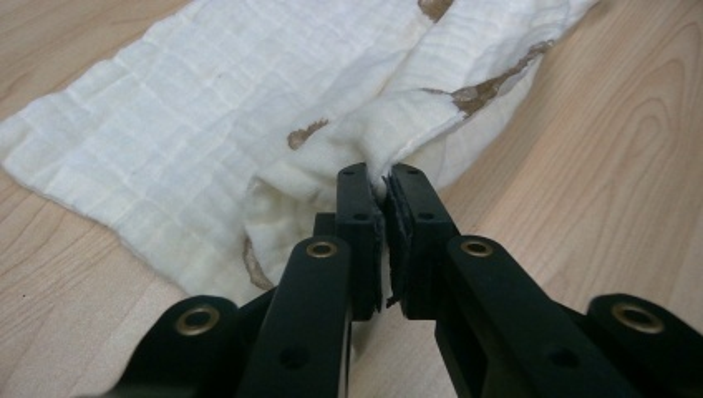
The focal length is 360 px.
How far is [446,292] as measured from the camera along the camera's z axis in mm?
76

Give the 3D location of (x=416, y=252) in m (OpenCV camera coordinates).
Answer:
(0.015, 0.012, 0.080)

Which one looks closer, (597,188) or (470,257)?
(470,257)

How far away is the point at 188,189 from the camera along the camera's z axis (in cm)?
14.2

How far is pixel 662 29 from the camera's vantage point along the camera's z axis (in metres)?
0.210

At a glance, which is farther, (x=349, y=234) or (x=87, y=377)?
(x=87, y=377)

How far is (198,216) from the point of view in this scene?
5.44 inches

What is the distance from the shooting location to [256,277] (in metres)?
0.122

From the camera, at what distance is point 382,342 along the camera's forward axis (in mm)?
125

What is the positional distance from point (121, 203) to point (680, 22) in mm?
314

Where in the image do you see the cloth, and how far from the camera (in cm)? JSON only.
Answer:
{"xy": [249, 125], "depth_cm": 15.7}

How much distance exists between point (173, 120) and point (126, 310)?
7.9 centimetres

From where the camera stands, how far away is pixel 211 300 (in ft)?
0.210

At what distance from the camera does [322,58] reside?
176mm

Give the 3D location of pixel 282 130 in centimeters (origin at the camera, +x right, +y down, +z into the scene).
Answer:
(-3.0, -3.0, 15.8)

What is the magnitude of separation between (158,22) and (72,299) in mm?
134

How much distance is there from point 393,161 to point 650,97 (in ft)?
0.541

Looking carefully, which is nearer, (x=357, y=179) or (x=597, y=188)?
(x=357, y=179)
